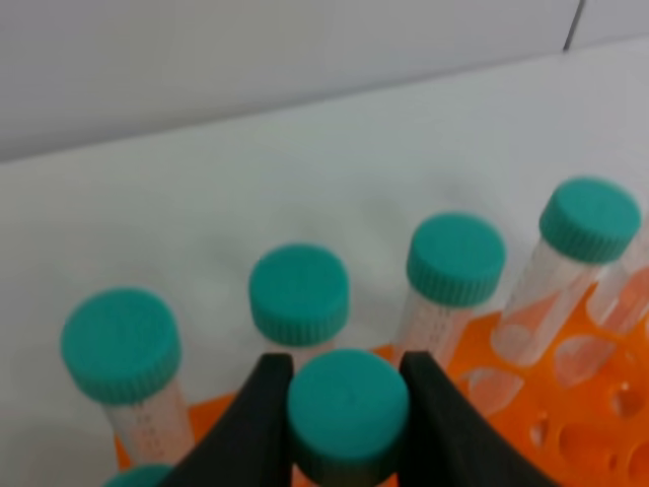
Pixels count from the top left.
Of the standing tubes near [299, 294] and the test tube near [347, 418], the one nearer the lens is the test tube.
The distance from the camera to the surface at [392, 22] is 0.357 m.
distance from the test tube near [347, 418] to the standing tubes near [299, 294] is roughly 0.034 m
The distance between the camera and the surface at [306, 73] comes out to 0.361 m.
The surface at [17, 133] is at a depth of 0.320 m.
